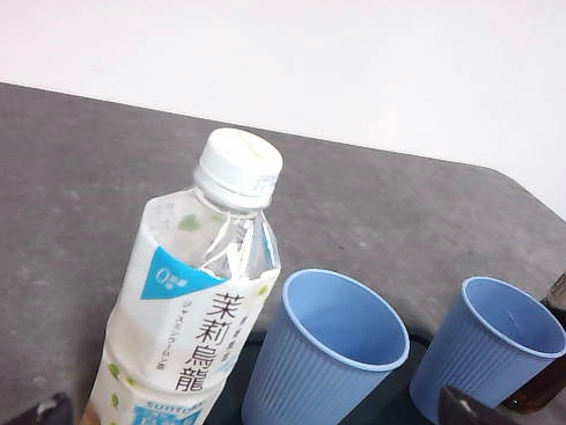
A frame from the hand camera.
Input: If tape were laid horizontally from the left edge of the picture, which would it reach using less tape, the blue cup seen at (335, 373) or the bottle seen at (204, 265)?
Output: The bottle.
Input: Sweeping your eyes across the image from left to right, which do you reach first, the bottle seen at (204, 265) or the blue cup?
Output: The bottle.
